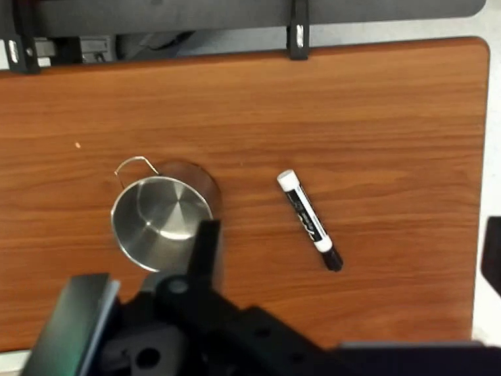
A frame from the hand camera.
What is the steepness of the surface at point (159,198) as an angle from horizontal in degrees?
8 degrees.

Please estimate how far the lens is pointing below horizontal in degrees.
71 degrees.

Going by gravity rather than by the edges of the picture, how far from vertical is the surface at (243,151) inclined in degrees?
90 degrees.

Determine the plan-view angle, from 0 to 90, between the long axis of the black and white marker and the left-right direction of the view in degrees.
61 degrees.

